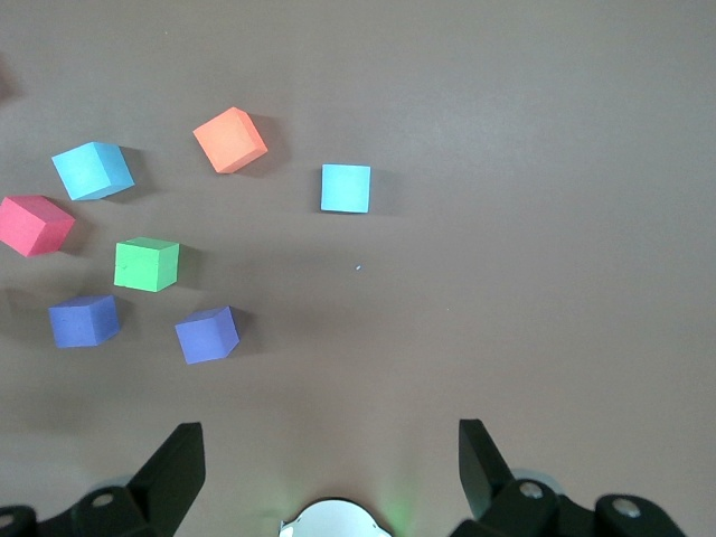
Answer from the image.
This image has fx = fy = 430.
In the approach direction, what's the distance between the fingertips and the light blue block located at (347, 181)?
Approx. 0.406 m

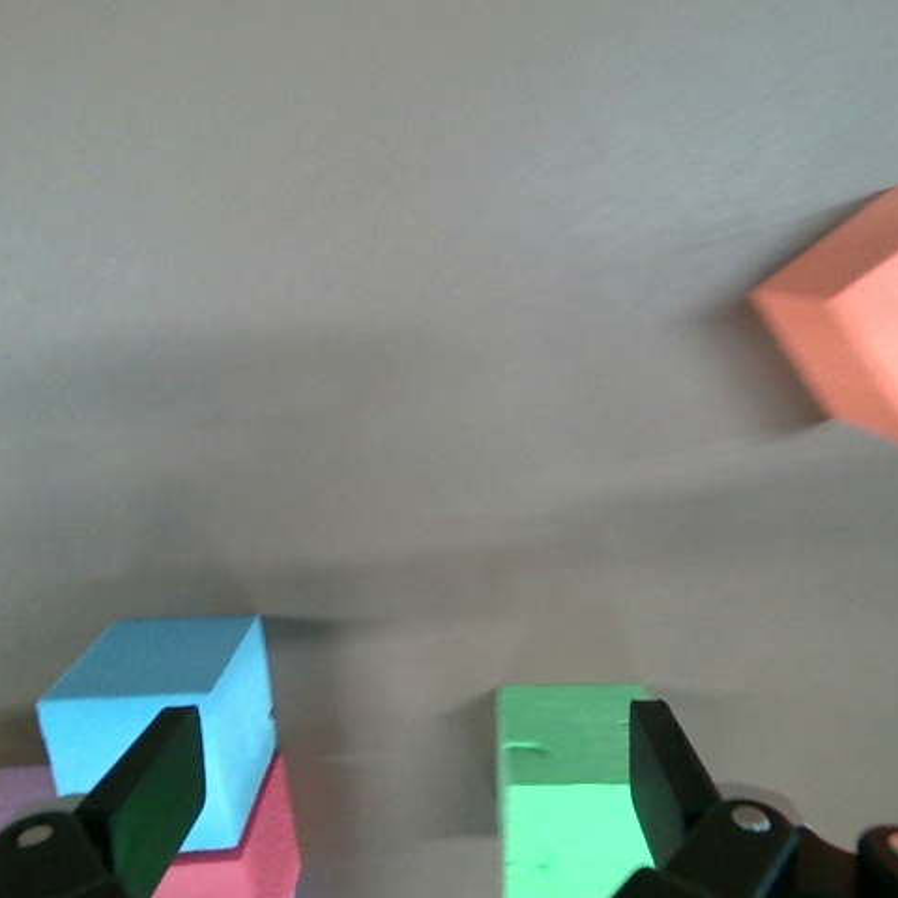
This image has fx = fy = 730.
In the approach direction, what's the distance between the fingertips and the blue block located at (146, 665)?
Approx. 0.087 m

